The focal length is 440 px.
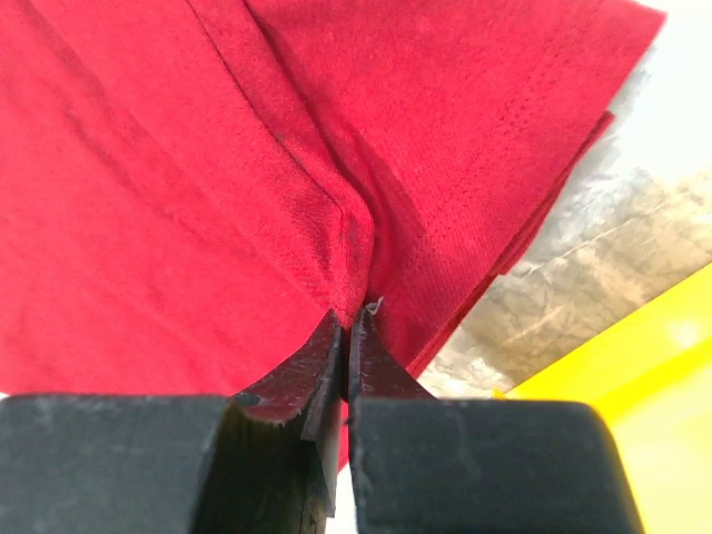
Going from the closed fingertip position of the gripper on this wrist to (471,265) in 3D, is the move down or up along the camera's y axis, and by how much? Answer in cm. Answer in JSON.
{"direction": "up", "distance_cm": 1.8}

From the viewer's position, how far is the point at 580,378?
0.182 meters

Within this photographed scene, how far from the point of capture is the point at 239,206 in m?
0.175

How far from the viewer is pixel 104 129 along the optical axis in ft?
0.623

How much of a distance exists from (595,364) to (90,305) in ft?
0.809

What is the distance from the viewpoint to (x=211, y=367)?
0.219 m

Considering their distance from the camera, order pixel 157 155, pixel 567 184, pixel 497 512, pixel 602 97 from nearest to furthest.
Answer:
pixel 497 512 < pixel 602 97 < pixel 567 184 < pixel 157 155

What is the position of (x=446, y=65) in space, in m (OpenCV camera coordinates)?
(0.028, -0.067, 0.147)

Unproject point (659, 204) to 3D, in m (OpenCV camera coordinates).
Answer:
(0.108, -0.022, 0.159)

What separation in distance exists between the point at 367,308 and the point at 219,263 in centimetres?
8.7

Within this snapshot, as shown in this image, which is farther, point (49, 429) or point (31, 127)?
point (31, 127)

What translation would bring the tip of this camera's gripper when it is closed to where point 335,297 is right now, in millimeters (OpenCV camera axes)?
(-5, -7, 6)

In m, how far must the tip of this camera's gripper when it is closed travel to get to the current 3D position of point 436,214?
0.048

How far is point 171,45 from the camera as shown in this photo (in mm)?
162

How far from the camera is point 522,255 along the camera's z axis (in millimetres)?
162

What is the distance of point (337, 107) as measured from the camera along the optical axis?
159 millimetres

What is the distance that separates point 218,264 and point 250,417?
0.555 feet

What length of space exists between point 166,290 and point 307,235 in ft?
0.300

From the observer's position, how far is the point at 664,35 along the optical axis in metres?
0.141

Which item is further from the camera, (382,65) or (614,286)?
(614,286)

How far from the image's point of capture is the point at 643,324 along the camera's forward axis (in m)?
0.171

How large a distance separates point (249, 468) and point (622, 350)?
0.176 meters

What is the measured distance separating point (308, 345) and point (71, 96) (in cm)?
16.6

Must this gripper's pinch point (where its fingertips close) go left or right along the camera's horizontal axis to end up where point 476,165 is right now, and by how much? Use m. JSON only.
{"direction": "right", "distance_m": 0.044}

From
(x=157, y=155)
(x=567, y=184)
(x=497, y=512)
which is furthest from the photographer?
(x=157, y=155)

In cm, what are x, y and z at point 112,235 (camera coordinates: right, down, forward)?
(-12.2, -1.4, 21.0)
